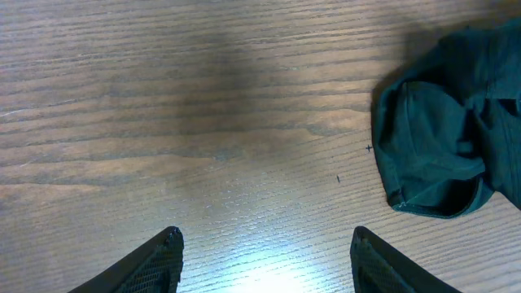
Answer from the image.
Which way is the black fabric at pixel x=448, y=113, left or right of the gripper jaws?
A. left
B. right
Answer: B. right
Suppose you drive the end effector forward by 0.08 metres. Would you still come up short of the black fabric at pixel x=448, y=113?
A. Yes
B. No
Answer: A. Yes
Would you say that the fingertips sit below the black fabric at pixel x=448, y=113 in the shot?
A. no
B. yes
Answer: B. yes
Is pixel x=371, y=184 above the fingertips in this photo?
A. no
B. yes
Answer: B. yes
